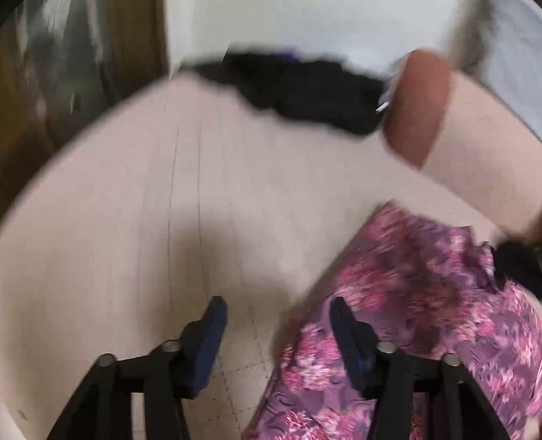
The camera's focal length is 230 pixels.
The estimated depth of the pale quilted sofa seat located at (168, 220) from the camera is 24.4 centimeters.
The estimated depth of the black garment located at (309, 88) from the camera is 34.3 centimeters.
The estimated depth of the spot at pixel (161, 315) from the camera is 18.1 centimeters.
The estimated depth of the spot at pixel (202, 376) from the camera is 6.6 centimeters.
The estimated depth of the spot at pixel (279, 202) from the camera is 27.4 centimeters.
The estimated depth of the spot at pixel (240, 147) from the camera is 33.0 centimeters.
